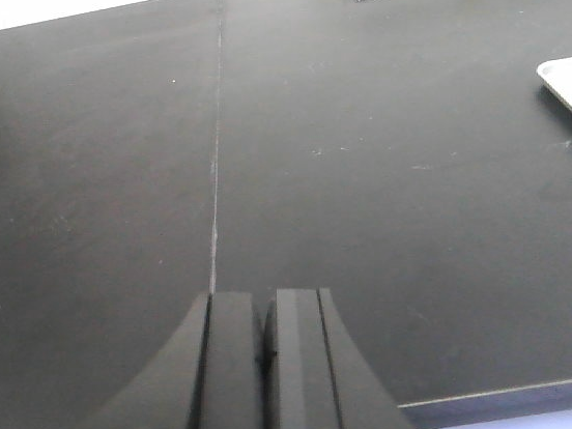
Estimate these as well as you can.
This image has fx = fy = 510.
> In terms of depth, which comes first from the camera: pixel x=156, y=224 or pixel x=418, y=103? Format: JSON
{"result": "pixel x=156, y=224"}
> So how far away from us is pixel x=306, y=56 in this picture? Answer in centimeters. No need to be exact. Format: JSON
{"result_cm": 54}
> Need depth of pixel x=40, y=306 from the camera. Answer in centimeters. No need to be exact. Format: JSON
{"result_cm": 32}
> How far from the camera would you say pixel x=546, y=228 is? Answer in centimeters. No need to be exact. Format: JSON
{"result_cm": 30}
> What depth does the camera see pixel x=527, y=116 at? Answer in centimeters. No need to be exact. Format: JSON
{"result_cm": 39}
> What distance is there between pixel x=527, y=116 and pixel x=28, y=219? Answer in centimeters. No need to be exact. Format: JSON
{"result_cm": 39}
> I'd like the distance from the camera to pixel x=28, y=219. Answer in centimeters. No need to be exact. Format: JSON
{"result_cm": 39}
